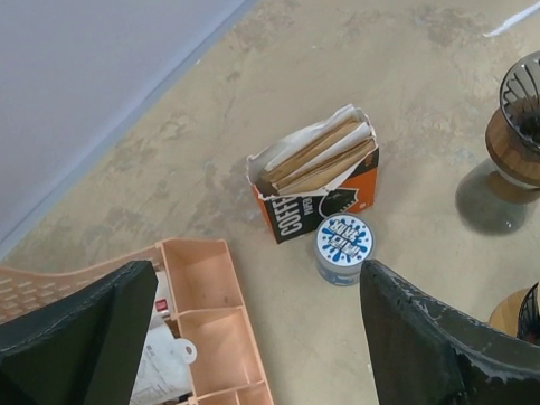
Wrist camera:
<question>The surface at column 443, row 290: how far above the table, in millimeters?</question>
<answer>0</answer>
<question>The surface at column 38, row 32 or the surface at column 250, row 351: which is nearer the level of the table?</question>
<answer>surface at column 250, row 351</answer>
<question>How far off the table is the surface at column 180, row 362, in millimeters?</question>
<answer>87</answer>
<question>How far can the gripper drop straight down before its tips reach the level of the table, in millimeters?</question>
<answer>372</answer>
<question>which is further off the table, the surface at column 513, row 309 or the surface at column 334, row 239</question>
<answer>surface at column 513, row 309</answer>
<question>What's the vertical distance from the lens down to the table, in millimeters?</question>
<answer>514</answer>
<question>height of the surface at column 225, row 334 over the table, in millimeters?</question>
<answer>27</answer>
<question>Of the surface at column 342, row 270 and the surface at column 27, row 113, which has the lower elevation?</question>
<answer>surface at column 342, row 270</answer>
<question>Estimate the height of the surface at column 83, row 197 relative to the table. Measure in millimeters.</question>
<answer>0</answer>
